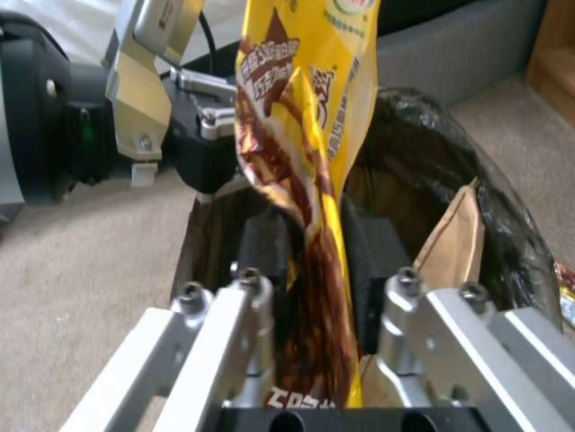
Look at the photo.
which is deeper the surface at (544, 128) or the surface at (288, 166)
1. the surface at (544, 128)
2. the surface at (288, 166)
1.
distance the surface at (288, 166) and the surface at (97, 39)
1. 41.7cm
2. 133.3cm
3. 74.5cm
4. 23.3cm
3.
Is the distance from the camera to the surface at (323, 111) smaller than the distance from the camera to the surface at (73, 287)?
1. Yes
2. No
1.
